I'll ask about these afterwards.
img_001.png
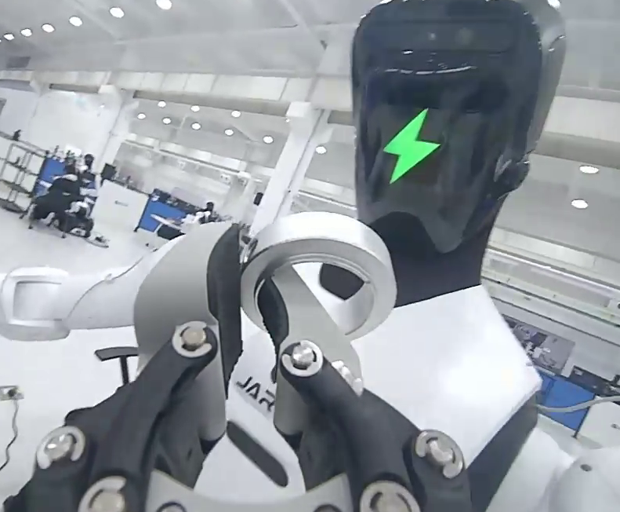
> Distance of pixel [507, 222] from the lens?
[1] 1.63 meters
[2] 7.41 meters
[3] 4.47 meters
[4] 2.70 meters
2
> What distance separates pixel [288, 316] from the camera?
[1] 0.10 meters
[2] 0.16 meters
1
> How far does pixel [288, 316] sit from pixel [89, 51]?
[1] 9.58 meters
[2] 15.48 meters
1
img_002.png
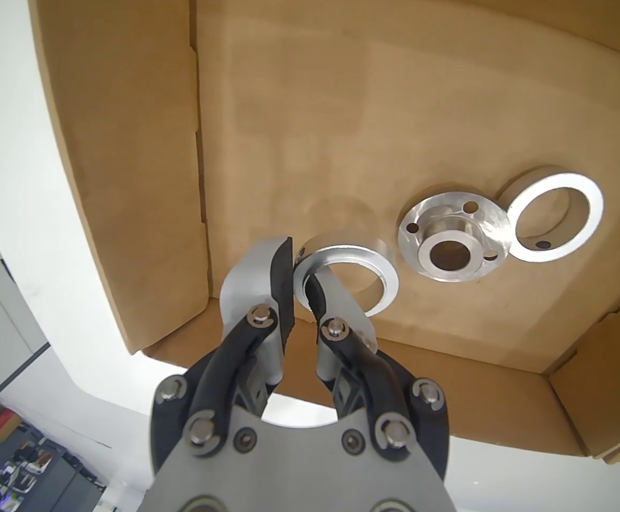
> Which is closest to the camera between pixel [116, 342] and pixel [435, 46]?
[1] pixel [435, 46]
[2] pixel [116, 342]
1
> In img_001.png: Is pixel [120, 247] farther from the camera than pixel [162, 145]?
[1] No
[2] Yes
1
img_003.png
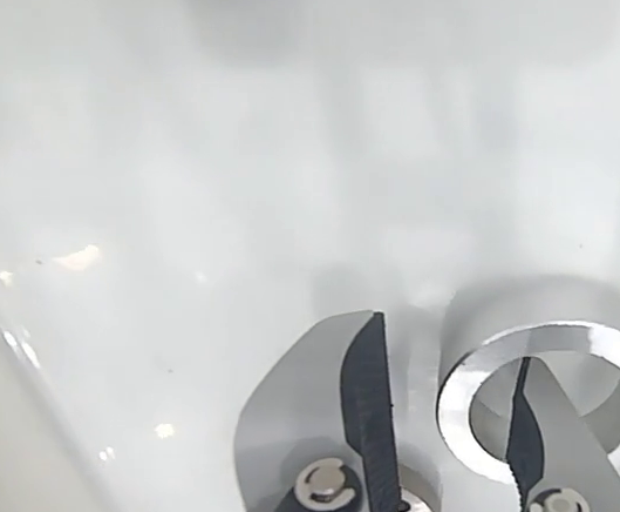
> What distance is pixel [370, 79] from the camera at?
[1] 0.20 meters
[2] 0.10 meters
2
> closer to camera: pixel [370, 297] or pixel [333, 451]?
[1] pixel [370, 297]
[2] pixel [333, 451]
2
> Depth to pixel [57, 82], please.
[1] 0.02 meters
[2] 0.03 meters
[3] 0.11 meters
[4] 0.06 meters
3
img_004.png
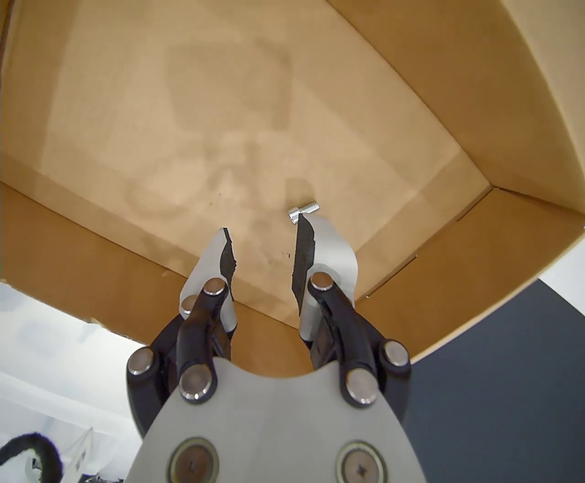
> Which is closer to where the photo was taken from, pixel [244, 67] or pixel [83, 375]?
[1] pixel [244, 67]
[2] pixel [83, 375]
1
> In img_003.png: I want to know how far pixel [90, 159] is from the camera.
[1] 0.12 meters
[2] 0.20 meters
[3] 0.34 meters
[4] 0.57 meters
1
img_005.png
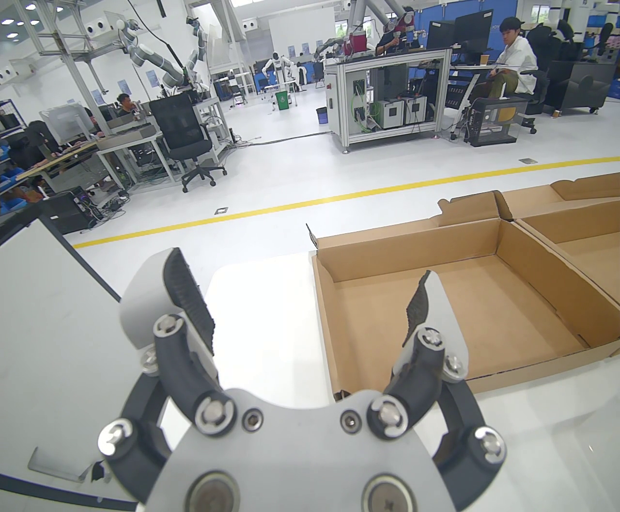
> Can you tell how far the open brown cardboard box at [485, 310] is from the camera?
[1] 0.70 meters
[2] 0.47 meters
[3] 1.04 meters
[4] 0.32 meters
4
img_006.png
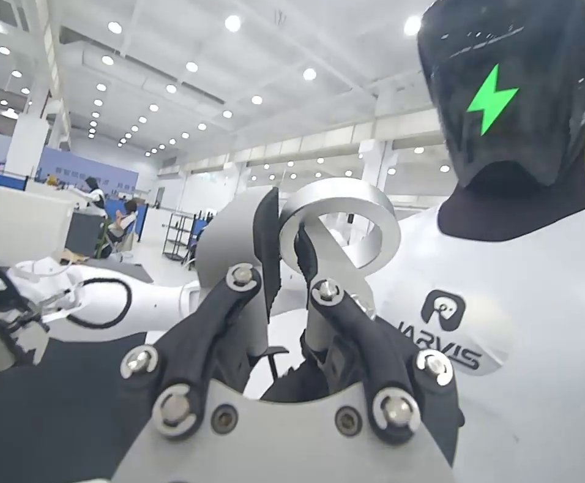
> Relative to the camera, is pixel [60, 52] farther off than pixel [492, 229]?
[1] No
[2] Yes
2
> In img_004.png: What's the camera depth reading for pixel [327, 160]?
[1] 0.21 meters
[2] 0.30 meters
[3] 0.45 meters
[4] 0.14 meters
4
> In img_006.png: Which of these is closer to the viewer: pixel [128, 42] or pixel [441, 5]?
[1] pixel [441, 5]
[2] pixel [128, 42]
1
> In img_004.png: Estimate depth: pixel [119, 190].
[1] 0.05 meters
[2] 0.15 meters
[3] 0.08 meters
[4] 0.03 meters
2
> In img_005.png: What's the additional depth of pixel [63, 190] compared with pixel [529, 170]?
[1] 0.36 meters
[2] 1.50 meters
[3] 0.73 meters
3
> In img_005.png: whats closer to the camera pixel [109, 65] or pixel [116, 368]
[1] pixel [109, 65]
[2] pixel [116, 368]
2
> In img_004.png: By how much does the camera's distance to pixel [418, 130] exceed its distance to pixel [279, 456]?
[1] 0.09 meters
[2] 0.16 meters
1
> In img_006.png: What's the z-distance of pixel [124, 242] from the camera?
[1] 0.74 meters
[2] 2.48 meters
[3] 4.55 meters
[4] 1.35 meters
3
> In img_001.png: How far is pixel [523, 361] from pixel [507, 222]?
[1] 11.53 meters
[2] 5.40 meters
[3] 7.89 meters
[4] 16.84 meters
3
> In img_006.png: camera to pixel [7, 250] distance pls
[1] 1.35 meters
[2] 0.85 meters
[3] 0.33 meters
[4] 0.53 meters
2
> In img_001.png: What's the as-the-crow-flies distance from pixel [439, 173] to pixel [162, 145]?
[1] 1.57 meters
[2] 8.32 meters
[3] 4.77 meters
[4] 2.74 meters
2
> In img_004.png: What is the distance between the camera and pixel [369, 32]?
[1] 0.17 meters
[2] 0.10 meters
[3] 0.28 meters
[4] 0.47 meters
2
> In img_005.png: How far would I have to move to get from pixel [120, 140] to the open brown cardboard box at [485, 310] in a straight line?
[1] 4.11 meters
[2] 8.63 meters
1
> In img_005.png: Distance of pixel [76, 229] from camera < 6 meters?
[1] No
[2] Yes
2
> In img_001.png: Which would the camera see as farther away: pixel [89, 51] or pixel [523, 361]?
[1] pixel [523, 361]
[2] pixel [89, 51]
2
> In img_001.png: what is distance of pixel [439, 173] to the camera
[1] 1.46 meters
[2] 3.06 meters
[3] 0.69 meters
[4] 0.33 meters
4
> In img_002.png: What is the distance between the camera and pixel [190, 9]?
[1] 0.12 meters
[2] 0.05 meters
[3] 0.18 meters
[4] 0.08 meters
1
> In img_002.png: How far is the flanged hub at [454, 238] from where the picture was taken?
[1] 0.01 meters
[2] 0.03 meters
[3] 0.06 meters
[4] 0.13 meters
4
